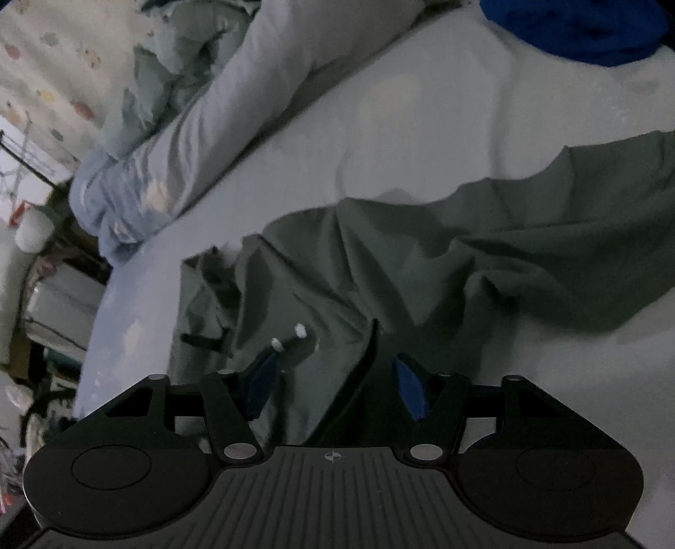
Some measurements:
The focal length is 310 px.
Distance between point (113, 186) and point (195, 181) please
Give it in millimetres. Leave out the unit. 275
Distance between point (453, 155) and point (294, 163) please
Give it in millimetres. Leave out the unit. 231
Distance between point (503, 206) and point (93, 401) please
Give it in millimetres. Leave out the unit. 837
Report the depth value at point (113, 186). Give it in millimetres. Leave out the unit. 603
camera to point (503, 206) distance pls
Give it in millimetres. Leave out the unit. 190
